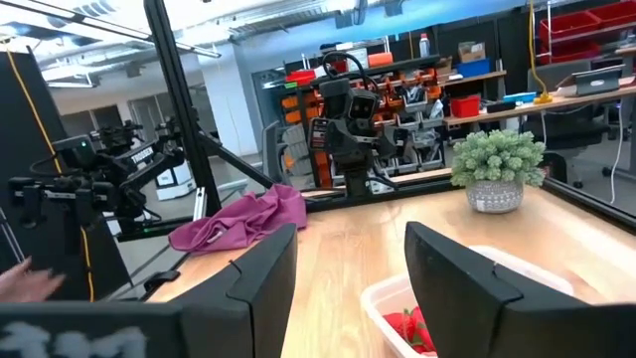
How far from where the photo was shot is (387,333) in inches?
11.07

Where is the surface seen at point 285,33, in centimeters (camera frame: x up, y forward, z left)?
(220.6, 478.9, 50.4)

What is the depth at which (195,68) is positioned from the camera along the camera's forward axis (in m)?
4.92

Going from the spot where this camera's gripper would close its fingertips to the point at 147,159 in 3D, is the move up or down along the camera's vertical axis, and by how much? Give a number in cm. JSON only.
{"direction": "up", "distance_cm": 7.5}

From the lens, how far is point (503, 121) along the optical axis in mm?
2516

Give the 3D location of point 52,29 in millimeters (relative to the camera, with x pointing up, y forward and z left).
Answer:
(1765, 3704, 3120)

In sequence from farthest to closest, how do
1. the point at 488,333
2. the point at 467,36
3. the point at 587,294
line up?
1. the point at 467,36
2. the point at 587,294
3. the point at 488,333

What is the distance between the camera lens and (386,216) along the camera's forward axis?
665 mm

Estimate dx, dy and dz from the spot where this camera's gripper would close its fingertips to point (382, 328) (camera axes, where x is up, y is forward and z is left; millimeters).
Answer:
(-115, 179, -46)

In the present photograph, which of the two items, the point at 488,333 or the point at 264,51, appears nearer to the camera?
the point at 488,333

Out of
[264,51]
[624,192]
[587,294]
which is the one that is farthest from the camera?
[264,51]

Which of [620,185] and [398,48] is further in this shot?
[398,48]

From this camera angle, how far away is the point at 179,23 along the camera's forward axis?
14.752 ft

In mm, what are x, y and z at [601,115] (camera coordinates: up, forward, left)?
(528, 2586, -2303)

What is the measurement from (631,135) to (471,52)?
207.9cm

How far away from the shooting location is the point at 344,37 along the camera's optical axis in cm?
461.9

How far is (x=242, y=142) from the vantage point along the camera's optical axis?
5.14 meters

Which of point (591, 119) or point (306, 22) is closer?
point (591, 119)

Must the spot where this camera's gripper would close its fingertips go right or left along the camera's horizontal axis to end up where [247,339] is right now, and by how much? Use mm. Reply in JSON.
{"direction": "left", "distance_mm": 24}

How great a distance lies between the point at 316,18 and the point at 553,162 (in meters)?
4.62

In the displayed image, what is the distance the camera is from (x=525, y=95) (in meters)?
2.34

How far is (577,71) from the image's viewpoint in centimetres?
253.0

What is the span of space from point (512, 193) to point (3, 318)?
0.62 m

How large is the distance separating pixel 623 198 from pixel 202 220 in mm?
2957

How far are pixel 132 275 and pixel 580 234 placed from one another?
10.225 feet

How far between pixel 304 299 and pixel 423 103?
6.642 feet

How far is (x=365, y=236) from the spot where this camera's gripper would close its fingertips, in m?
0.50
